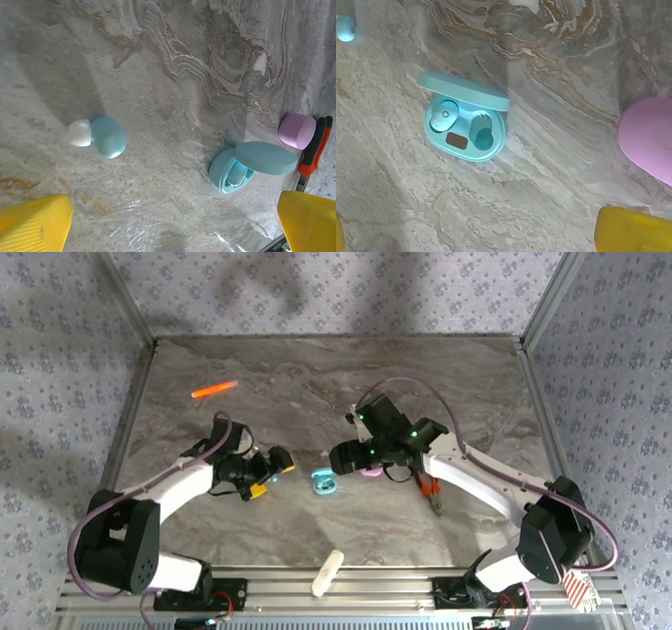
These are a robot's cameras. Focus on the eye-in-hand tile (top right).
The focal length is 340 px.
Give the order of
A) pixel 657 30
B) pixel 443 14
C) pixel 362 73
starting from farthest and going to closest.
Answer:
1. pixel 362 73
2. pixel 443 14
3. pixel 657 30

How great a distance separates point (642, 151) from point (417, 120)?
0.153m

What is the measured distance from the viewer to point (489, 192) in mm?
241

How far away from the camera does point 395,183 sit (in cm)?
26.0

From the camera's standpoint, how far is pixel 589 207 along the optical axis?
0.734 ft

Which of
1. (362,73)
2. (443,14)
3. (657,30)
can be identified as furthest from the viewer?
(362,73)

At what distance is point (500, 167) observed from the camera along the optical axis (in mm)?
238

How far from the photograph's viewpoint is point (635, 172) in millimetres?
216

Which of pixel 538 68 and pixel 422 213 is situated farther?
pixel 422 213

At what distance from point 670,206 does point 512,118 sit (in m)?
0.106

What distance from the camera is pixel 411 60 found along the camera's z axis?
25.2 cm

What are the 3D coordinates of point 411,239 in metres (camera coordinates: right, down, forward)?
(-0.070, 0.086, 0.258)

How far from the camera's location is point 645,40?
21.0cm

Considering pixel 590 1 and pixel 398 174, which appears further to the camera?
pixel 398 174

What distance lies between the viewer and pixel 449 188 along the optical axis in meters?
0.248

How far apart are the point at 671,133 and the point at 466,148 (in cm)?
11.8

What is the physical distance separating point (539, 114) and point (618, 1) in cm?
8.6

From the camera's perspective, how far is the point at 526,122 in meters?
0.232

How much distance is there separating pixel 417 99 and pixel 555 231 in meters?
0.134

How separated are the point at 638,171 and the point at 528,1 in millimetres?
128

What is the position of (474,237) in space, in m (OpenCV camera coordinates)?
(-0.021, 0.078, 0.245)

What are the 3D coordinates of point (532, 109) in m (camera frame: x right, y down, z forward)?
(0.019, -0.012, 0.230)

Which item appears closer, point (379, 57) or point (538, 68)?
point (538, 68)
